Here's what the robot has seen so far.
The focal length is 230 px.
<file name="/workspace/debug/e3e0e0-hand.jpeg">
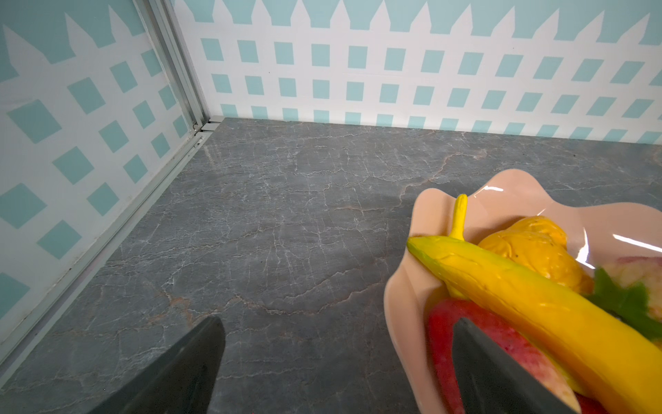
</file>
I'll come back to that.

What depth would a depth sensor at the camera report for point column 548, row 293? Point column 548, row 293 sits about 12 cm away.
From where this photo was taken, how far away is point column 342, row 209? It's 27 cm away.
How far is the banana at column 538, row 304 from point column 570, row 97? Approximately 45 cm.
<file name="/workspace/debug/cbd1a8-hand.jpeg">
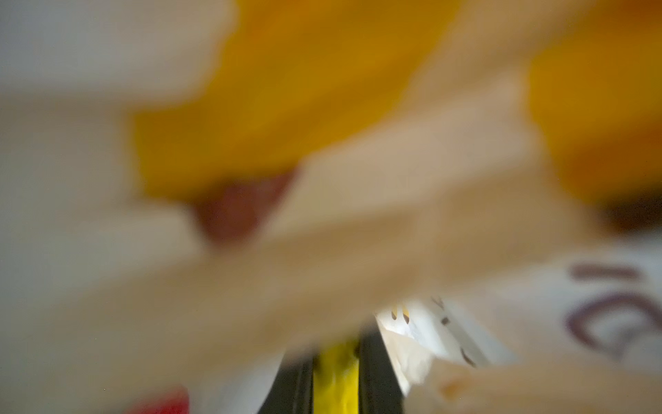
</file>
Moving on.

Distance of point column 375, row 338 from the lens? Roughly 8 cm.
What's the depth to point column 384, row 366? It's roughly 7 cm from the lens.
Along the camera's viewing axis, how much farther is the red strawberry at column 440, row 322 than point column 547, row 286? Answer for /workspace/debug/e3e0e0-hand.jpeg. My estimate is 2 cm.
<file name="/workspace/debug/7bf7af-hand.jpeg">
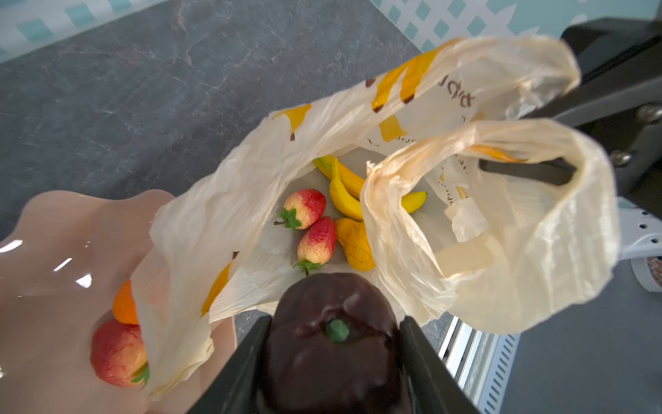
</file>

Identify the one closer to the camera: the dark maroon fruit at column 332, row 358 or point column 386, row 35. Going with the dark maroon fruit at column 332, row 358.
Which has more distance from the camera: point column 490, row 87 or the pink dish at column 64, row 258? The pink dish at column 64, row 258.
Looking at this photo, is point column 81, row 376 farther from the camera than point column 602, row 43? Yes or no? Yes.
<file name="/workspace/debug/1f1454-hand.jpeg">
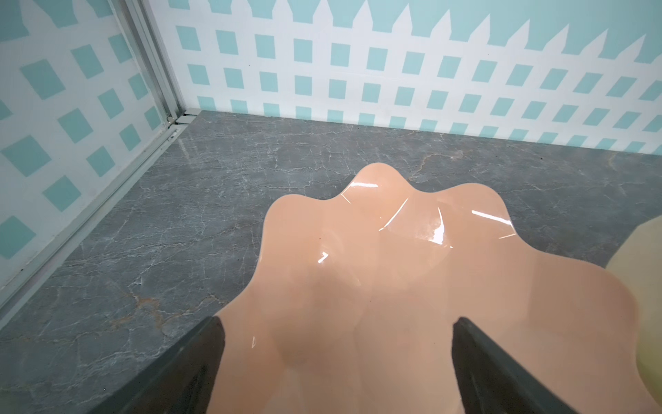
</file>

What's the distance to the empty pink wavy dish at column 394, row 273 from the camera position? I'd estimate 20 cm.
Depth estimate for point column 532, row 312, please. About 18 cm.
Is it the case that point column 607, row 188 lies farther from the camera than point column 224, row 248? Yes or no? Yes.
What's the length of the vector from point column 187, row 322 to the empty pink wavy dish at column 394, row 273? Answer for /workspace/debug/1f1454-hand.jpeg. About 17 cm, straight-line.
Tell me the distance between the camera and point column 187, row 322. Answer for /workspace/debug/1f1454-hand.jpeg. Approximately 18 cm.
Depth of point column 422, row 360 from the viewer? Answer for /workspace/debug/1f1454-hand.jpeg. About 16 cm from the camera.
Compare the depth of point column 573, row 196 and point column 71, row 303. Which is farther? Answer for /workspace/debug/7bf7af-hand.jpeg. I think point column 71, row 303.
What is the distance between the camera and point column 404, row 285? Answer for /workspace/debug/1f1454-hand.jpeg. Around 20 cm.
